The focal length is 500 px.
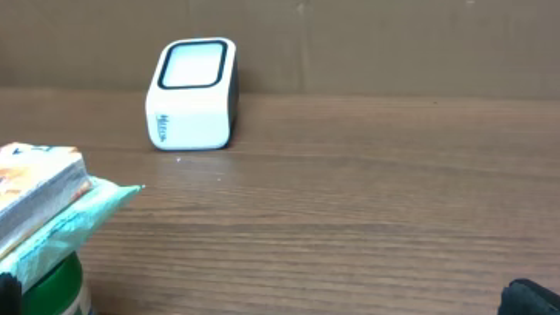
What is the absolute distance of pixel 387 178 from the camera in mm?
464

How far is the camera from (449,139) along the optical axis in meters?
0.517

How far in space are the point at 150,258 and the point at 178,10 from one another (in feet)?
1.227

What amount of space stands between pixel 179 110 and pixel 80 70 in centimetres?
31.0

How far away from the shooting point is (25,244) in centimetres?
24.6

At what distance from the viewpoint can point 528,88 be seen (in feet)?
1.895

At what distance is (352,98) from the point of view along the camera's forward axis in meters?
0.627

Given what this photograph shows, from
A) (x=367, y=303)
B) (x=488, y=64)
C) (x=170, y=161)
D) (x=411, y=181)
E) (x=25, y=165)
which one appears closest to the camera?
(x=25, y=165)

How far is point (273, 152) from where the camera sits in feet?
1.719

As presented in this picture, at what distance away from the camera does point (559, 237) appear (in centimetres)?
37.9

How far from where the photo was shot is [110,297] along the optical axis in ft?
1.178

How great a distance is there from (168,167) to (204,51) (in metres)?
0.145

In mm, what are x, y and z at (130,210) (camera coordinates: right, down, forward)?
(-135, 47, 451)

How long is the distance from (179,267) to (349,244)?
129 mm

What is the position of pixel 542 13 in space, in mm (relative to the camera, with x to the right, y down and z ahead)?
(280, -155, 532)

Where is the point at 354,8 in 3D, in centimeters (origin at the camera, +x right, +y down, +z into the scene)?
(8.7, -17.6, 58.2)

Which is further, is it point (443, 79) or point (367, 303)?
point (443, 79)

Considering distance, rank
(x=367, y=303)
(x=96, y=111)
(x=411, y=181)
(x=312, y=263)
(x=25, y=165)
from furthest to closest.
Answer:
(x=96, y=111), (x=411, y=181), (x=312, y=263), (x=367, y=303), (x=25, y=165)

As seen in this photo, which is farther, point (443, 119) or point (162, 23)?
point (162, 23)

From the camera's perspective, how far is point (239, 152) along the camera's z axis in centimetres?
53.0

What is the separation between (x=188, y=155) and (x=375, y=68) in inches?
9.94

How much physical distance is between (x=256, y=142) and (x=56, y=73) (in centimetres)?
40.5

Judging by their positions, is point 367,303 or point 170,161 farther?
point 170,161
